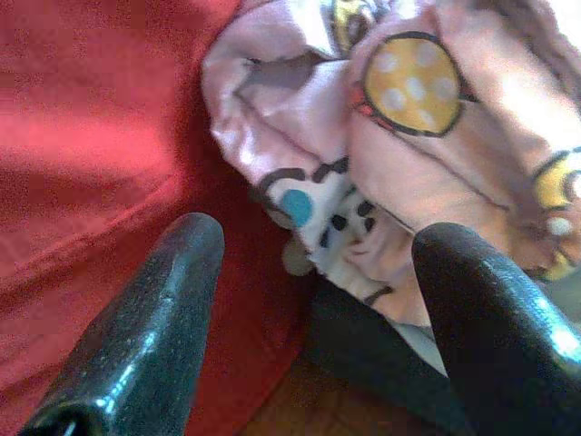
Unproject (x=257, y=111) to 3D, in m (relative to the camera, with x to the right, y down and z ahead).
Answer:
(-0.024, -0.080, 0.273)

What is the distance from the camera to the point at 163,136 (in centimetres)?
24.5

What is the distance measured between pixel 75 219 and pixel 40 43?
8.9cm

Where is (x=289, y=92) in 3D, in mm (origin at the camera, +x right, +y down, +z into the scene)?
(0, -94, 271)

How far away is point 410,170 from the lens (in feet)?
0.747

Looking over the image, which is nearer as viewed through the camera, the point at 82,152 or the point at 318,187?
the point at 82,152

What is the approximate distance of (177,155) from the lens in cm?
26.3

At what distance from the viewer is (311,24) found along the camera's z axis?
0.844 ft

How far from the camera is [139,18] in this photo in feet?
0.573

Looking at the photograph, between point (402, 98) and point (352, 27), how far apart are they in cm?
8.2

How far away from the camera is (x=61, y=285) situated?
218mm

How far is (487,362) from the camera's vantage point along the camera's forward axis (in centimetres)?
6.8

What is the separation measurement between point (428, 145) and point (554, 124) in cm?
6.4

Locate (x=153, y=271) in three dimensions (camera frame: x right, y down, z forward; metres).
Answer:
(-0.026, 0.010, 0.071)

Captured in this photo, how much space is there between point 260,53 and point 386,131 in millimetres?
110

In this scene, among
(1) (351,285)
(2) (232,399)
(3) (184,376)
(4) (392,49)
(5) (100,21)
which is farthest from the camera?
(2) (232,399)

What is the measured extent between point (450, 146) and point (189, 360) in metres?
0.202

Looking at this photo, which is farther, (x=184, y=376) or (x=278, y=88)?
(x=278, y=88)

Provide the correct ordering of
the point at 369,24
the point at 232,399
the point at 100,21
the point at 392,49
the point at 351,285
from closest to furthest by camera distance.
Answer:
1. the point at 100,21
2. the point at 392,49
3. the point at 369,24
4. the point at 351,285
5. the point at 232,399

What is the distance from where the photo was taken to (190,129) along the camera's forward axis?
27.5 cm

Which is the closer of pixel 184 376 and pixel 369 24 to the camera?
pixel 184 376

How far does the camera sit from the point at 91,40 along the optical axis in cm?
15.7
